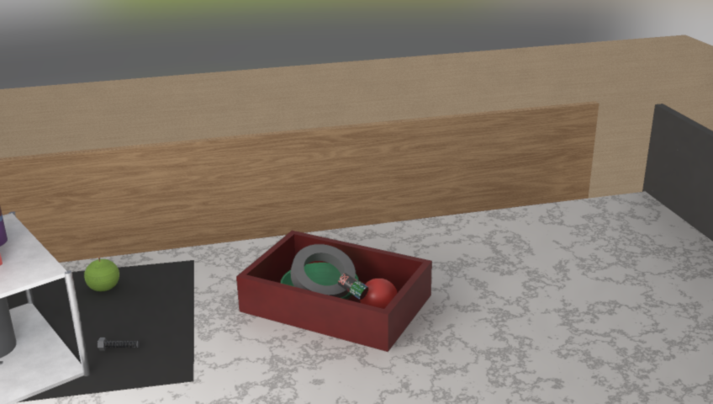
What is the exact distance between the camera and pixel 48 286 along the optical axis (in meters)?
1.607

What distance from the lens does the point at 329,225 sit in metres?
2.134

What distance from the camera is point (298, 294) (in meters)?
1.435

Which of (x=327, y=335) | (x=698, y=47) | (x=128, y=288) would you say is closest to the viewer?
(x=327, y=335)

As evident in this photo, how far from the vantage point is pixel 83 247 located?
6.567 ft

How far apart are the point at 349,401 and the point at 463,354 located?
0.740 ft

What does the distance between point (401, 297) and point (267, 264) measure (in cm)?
28.8

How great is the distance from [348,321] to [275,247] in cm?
25.5

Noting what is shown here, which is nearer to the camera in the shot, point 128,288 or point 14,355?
point 14,355

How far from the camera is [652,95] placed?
5310mm

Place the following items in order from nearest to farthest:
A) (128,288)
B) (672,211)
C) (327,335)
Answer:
1. (327,335)
2. (128,288)
3. (672,211)

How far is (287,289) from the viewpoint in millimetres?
1442

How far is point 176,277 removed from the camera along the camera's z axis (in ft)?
5.354

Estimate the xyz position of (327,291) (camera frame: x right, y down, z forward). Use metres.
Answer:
(-0.052, 0.159, 1.463)

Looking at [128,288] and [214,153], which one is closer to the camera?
[128,288]

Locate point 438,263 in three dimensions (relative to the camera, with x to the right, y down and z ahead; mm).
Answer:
(166, 124, 1669)

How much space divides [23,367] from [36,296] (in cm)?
24.0

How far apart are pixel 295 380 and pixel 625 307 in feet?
2.055

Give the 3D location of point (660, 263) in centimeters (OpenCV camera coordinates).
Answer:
(61.0, 12.4, 165.2)

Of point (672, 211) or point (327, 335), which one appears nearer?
point (327, 335)

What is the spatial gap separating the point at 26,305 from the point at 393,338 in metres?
0.692

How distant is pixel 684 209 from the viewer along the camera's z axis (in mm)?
1818

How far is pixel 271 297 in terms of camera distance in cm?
146.6
